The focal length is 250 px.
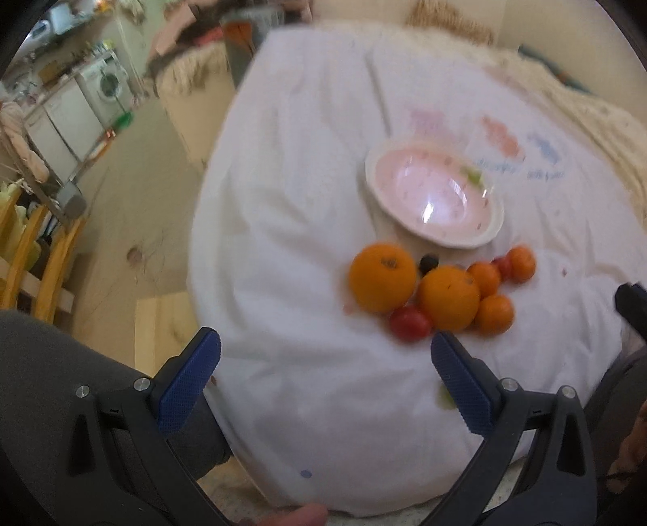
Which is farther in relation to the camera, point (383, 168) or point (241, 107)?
point (241, 107)

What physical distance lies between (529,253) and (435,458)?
0.820 ft

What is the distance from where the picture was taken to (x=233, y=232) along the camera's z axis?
260mm

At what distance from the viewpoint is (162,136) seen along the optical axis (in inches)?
49.74

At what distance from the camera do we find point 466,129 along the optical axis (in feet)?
1.26

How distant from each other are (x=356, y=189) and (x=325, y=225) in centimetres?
7.1

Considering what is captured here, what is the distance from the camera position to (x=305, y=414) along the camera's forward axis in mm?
175

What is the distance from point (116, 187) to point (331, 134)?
149.8 cm

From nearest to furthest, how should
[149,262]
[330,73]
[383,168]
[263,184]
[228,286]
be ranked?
[228,286] → [263,184] → [383,168] → [330,73] → [149,262]

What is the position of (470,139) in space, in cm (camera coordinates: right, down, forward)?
(27.3, -22.4, 36.9)

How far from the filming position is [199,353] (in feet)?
0.28

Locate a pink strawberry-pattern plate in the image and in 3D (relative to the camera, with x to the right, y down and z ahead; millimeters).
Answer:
(374, 190), at (57, -80, 277)

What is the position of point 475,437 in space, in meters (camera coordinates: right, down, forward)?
(0.138, 0.163, 0.153)

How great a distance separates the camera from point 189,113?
27.11 inches

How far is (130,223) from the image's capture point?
92.9 centimetres

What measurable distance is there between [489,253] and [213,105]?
2.912 feet

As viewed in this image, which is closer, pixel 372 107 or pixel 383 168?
pixel 383 168

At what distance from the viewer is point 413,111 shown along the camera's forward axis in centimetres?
40.4
